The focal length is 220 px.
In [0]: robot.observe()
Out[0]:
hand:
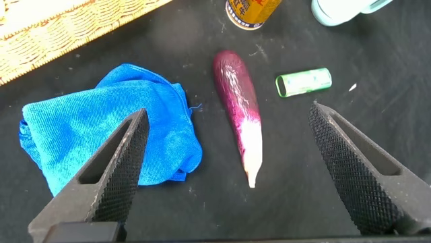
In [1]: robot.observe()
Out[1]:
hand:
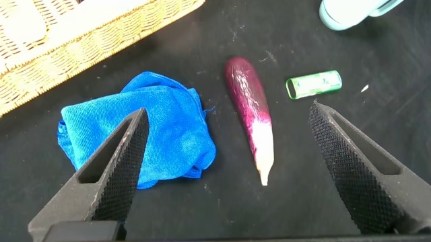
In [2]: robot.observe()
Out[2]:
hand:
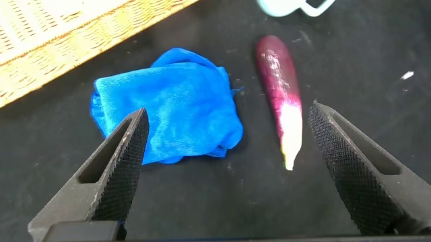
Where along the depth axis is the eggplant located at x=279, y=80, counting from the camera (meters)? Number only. 0.26
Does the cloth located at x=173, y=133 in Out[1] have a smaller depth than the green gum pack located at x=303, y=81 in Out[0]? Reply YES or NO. YES
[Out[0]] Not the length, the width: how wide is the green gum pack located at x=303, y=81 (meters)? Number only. 0.03
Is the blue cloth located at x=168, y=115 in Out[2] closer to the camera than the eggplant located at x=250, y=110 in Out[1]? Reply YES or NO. YES
